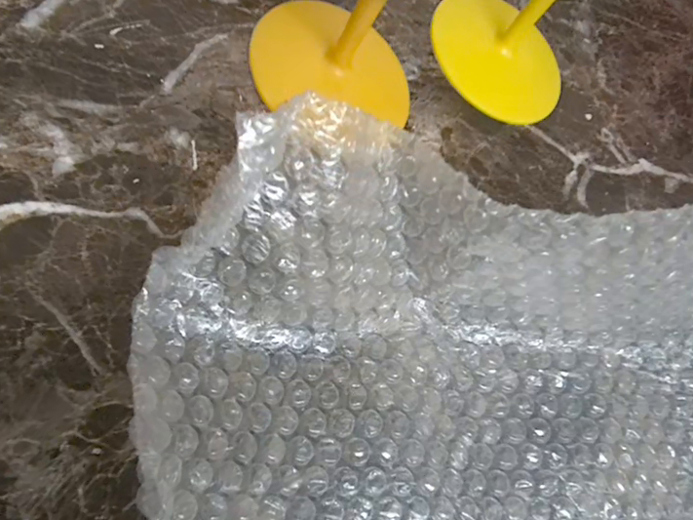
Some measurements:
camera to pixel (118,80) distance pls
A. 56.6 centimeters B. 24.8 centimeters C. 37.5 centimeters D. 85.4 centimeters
B. 24.8 centimeters

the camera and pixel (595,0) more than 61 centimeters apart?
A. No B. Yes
A. No

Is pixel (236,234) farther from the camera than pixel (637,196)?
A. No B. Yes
A. No

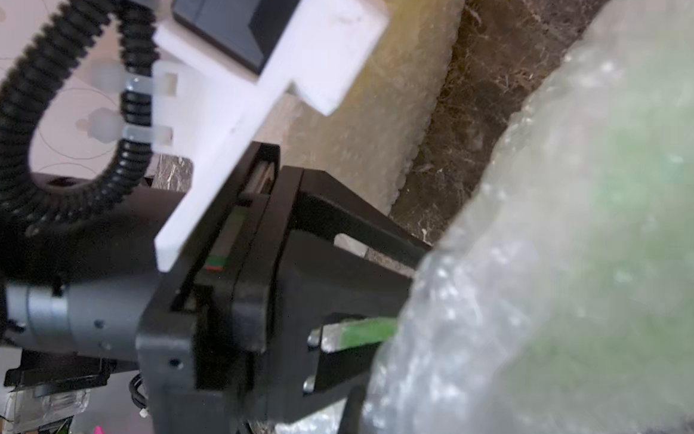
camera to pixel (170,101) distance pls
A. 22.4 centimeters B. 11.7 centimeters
B. 11.7 centimeters

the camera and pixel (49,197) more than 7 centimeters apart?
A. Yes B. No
A. Yes

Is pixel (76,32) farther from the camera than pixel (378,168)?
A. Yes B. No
B. No

